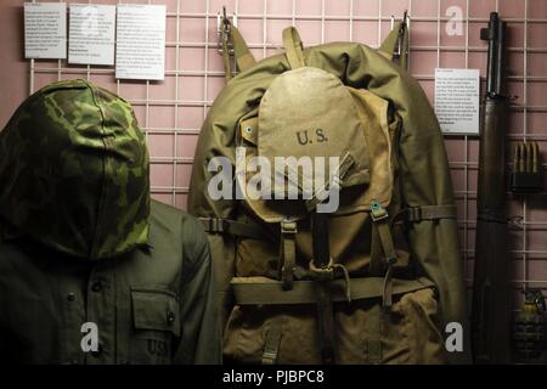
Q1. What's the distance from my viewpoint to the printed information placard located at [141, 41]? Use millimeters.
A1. 2221 mm

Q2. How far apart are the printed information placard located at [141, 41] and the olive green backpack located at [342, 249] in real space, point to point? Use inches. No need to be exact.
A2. 20 in

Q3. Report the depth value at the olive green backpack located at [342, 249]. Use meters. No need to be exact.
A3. 2.09 m

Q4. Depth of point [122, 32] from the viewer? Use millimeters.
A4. 2211 mm

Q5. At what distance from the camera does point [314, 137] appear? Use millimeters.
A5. 2083 mm

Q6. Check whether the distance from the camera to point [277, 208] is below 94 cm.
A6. No

